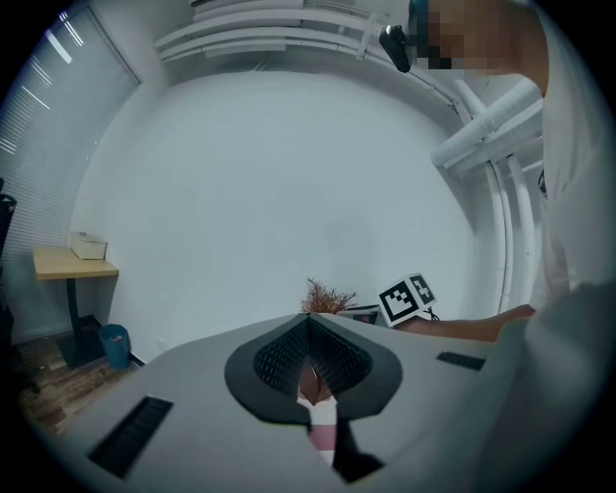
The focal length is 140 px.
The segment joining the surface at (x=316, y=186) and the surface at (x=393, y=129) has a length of 800 millimetres.
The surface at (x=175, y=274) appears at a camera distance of 602 millimetres.
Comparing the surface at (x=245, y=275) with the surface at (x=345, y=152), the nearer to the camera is the surface at (x=245, y=275).
